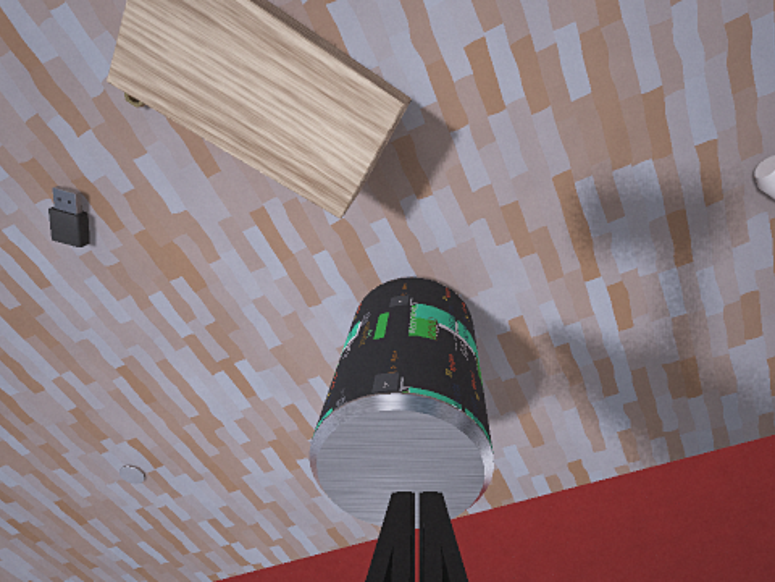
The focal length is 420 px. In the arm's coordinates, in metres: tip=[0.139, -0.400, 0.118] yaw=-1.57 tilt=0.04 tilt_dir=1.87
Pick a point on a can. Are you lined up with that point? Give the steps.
Can: pixel (406, 404)
Spot straight below the gripper: (428, 244)
Error right in the image ≈ -0.006 m
Error up in the image ≈ -0.021 m
Image right, in the arm's axes = (cos(yaw), sin(yaw)) = (cos(-1.57), sin(-1.57)) = (0.001, -1.000)
Image up, in the arm's axes = (-sin(yaw), cos(yaw)) = (1.000, 0.001)
Move = error right × image right + error up × image up = -0.006 × (0.001, -1.000) + (-0.021) × (1.000, 0.001) = (-0.021, 0.006) m
New position = tip + move = (0.139, -0.400) + (-0.021, 0.006) = (0.118, -0.394) m
Distance to move = √((-0.021)² + 0.006²) = 0.022 m
Lined up (within 0.02 m)? 0.022 ≥ 0.02, so no
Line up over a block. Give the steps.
Block: pixel (260, 91)
Spot straight below the gripper: (428, 244)
Error right in the image ≈ -0.062 m
Error up in the image ≈ 0.080 m
Image right, in the arm's axes = (cos(yaw), sin(yaw)) = (cos(-1.57), sin(-1.57)) = (0.001, -1.000)
Image up, in the arm's axes = (-sin(yaw), cos(yaw)) = (1.000, 0.001)
Move = error right × image right + error up × image up = -0.062 × (0.001, -1.000) + 0.080 × (1.000, 0.001) = (0.080, 0.062) m
New position = tip + move = (0.139, -0.400) + (0.080, 0.062) = (0.219, -0.338) m
Distance to move = √(0.080² + 0.062²) = 0.101 m
Lined up to begin with (within 0.02 m)? 0.101 ≥ 0.02, so no
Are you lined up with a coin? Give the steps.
Coin: pixel (131, 474)
Spot straight below the gripper: (428, 244)
Error right in the image ≈ -0.229 m
Error up in the image ≈ -0.194 m
Image right, in the arm's axes = (cos(yaw), sin(yaw)) = (cos(-1.57), sin(-1.57)) = (0.001, -1.000)
Image up, in the arm's axes = (-sin(yaw), cos(yaw)) = (1.000, 0.001)
Move = error right × image right + error up × image up = -0.229 × (0.001, -1.000) + (-0.194) × (1.000, 0.001) = (-0.194, 0.229) m
New position = tip + move = (0.139, -0.400) + (-0.194, 0.229) = (-0.055, -0.171) m
Distance to move = √((-0.194)² + 0.229²) = 0.300 m
Lined up (within 0.02 m)? 0.300 ≥ 0.02, so no
